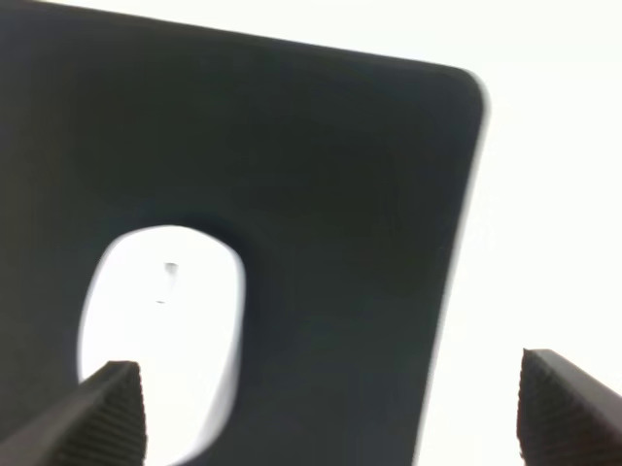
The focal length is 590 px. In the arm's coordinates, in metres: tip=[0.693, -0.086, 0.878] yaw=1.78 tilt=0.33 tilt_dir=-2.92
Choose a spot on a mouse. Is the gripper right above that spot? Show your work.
Mouse: pixel (160, 331)
Where the gripper would land: (308, 275)
Offset right in the picture: about -0.065 m
Offset up in the picture: about -0.024 m
Picture right, in the arm's axes = (cos(yaw), sin(yaw)) = (cos(1.78), sin(1.78)) = (-0.208, 0.978)
Picture up, in the arm's axes = (-sin(yaw), cos(yaw)) = (-0.978, -0.208)
Move = offset right * picture right + offset up * picture up = -0.065 * (-0.208, 0.978) + (-0.024) * (-0.978, -0.208) = (0.037, -0.059) m
New position = tip + move = (0.693, -0.086) + (0.037, -0.059) = (0.730, -0.145) m
Distance to move = sqrt(0.037^2 + (-0.059)^2) = 0.070 m
Lined up (within 0.02 m)? 0.070 >= 0.02, so no
